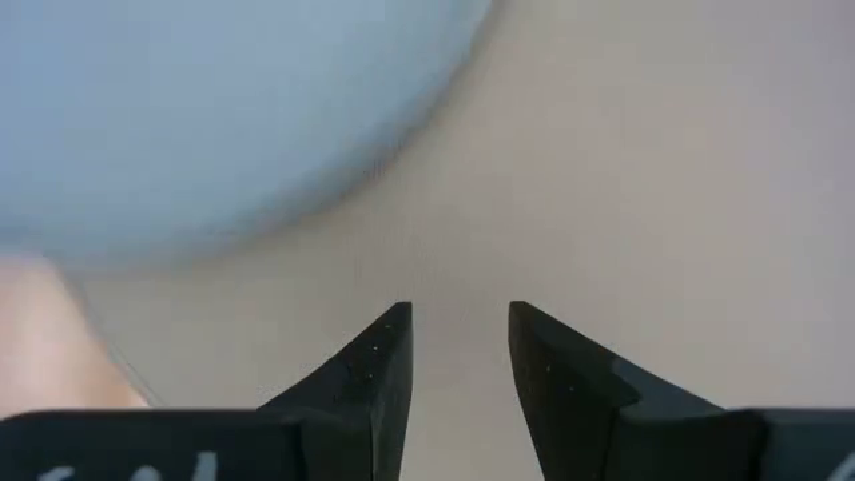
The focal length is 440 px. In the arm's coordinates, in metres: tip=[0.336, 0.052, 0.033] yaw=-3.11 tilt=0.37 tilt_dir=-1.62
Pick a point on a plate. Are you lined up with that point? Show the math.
Plate: pixel (201, 108)
Going straight down, the gripper lands at: (451, 300)
Error right in the picture ~ -0.080 m
Error up in the picture ~ 0.061 m
Picture right, in the arm's axes = (cos(yaw), sin(yaw)) = (cos(-3.11), sin(-3.11)) = (-1.000, -0.032)
Picture up, in the arm's axes = (-sin(yaw), cos(yaw)) = (0.032, -1.000)
Move = error right * picture right + error up * picture up = -0.080 * (-1.000, -0.032) + 0.061 * (0.032, -1.000) = (0.082, -0.058) m
Target = tip + move = (0.336, 0.052) + (0.082, -0.058) = (0.418, -0.006) m
Length of the move = sqrt(0.082**2 + (-0.058)**2) = 0.100 m
Lined up (within 0.02 m)? 0.100 >= 0.02, so no
